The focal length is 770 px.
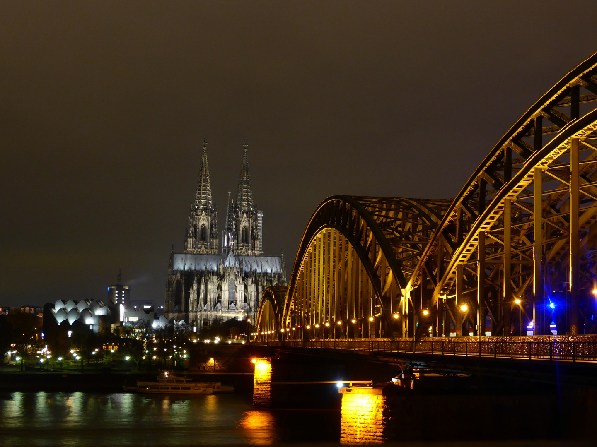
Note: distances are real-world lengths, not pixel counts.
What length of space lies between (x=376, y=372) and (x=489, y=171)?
37089mm

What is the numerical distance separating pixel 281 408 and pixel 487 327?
2262cm

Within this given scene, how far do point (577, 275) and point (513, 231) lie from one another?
1629cm

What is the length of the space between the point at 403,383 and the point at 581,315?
29.1ft

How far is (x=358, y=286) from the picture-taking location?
63562 millimetres

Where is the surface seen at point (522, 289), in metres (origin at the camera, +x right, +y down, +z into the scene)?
(11.37, 3.37, 39.28)

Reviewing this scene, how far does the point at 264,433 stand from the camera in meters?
58.8

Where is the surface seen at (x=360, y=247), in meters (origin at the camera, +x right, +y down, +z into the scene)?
(4.75, 1.87, 59.59)

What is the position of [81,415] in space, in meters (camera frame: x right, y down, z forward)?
(-19.47, 17.29, 69.56)

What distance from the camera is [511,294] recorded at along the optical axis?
31859 mm

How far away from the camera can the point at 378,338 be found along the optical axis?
4856 centimetres

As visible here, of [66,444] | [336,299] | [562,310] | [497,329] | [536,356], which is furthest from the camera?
[336,299]

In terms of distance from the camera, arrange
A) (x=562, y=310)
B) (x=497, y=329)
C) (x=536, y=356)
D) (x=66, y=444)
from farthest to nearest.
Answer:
(x=66, y=444) > (x=497, y=329) > (x=562, y=310) > (x=536, y=356)

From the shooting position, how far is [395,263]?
50094mm

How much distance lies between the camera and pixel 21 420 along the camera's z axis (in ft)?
212

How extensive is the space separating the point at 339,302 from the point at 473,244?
34.6 metres

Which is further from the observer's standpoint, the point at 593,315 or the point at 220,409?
the point at 220,409

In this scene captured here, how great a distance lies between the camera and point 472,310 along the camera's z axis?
4369 centimetres

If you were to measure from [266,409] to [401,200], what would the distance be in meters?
29.3

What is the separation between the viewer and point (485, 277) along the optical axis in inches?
1499

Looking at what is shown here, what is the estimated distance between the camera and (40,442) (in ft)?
168

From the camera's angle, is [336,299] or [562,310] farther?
[336,299]

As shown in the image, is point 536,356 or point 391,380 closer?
point 536,356
